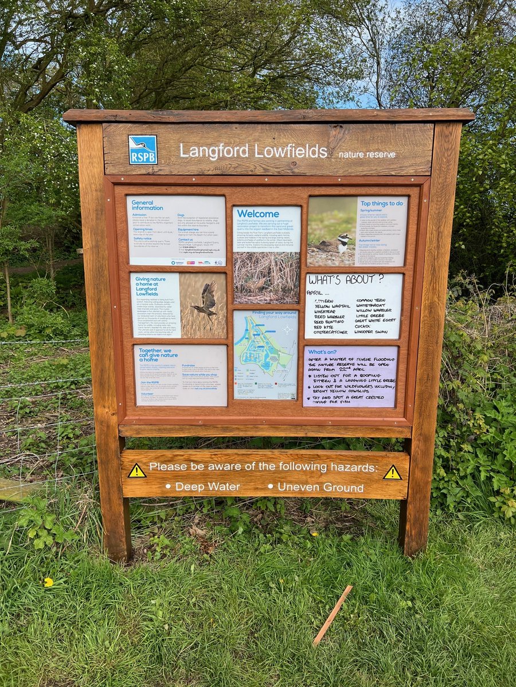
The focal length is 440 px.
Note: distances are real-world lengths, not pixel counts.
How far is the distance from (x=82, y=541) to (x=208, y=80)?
11.7 meters

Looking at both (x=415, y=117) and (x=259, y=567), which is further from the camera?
(x=259, y=567)

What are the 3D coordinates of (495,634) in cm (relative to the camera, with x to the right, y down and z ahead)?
(126, 154, 232)

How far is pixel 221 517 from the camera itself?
3.13 m

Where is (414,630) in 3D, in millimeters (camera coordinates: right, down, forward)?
(824, 1517, 2316)

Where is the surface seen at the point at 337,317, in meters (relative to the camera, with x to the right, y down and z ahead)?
(0.45, -0.15, 2.49)

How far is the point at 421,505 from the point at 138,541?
1.83 metres

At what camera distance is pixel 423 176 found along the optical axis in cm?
233

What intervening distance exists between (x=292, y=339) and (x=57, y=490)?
1881 millimetres

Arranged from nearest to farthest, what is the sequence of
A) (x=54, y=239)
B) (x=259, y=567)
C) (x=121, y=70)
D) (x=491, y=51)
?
(x=259, y=567) < (x=491, y=51) < (x=121, y=70) < (x=54, y=239)

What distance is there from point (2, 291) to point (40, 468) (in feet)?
27.2

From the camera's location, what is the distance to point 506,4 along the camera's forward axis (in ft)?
29.5

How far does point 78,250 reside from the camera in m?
8.39

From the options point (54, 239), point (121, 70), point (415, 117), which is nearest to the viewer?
point (415, 117)

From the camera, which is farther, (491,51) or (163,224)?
(491,51)

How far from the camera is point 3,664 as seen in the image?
83.8 inches

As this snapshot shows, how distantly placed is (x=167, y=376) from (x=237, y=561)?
1244 millimetres

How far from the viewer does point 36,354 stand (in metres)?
7.09

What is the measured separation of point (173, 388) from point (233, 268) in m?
0.78

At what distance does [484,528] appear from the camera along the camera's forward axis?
9.84ft

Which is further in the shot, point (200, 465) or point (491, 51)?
point (491, 51)

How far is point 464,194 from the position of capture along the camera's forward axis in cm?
772

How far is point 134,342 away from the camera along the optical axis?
8.25 feet
